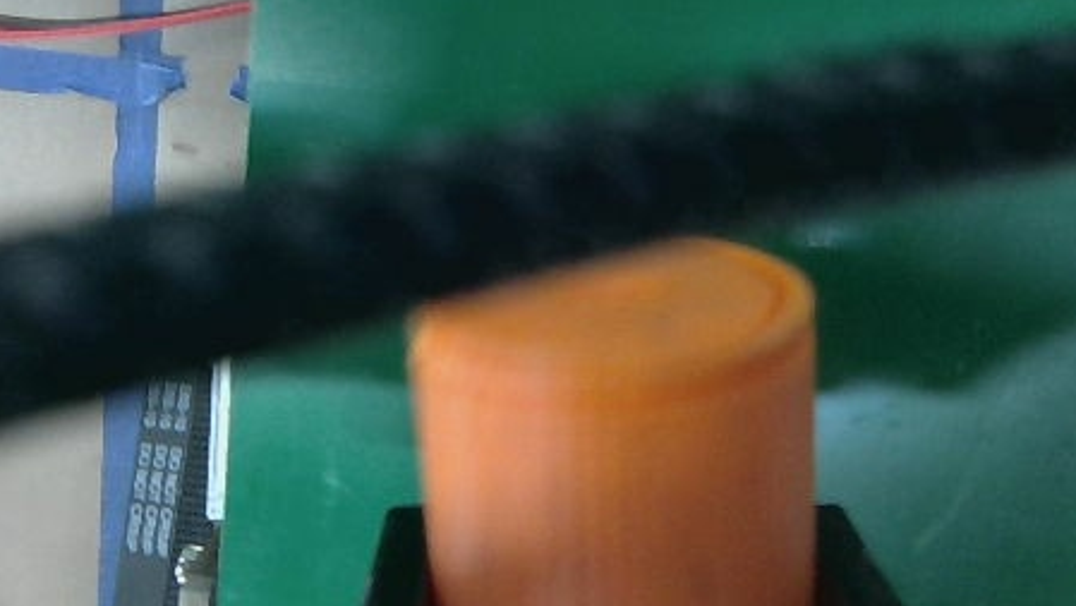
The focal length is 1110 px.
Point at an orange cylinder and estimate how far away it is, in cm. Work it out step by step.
Location: (617, 405)
Endpoints: (425, 489), (811, 489)
Apparent size = 811 − 425 = 386 px
Real size ≈ 4.8 cm
Distance = focal length × real size / apparent size = 1110 × 4.8 / 386 = 13.8 cm
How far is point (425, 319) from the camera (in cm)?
14.4
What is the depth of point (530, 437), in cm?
13.0
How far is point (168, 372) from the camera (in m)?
0.13
